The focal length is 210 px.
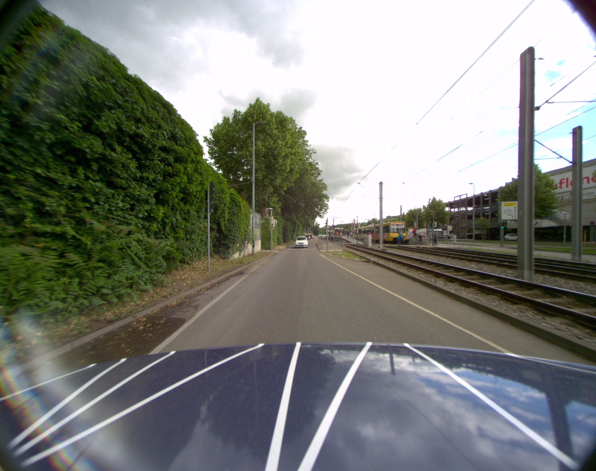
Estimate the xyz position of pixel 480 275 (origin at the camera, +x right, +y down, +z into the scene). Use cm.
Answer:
(631, 132, 726)

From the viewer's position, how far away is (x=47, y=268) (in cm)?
333

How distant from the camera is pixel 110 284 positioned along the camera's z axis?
13.2ft

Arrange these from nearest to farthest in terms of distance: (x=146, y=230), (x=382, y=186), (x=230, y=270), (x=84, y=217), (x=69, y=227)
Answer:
(x=69, y=227)
(x=84, y=217)
(x=146, y=230)
(x=230, y=270)
(x=382, y=186)

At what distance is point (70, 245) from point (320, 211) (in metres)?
35.7

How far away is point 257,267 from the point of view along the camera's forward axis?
11.5 meters

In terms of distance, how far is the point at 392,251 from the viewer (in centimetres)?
1872

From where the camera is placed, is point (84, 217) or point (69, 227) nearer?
point (69, 227)

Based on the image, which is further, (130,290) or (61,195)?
(130,290)

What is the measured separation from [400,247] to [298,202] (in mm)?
17344

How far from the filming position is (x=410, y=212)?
61.4 m

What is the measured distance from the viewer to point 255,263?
12272 millimetres

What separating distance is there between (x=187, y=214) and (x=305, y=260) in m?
8.41

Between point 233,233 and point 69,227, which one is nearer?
point 69,227

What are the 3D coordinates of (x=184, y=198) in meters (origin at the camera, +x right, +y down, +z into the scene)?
(-3.73, -1.27, 6.82)

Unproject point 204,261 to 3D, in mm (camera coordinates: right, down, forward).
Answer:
(-4552, 1122, 10010)

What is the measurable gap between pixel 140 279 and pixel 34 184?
2.40m

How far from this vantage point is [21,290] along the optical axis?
2.90 m

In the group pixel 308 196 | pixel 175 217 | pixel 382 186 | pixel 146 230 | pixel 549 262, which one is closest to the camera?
pixel 146 230

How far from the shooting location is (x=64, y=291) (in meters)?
3.38

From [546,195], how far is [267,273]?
4016 cm

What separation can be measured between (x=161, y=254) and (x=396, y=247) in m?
22.4

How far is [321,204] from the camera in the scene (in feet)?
119
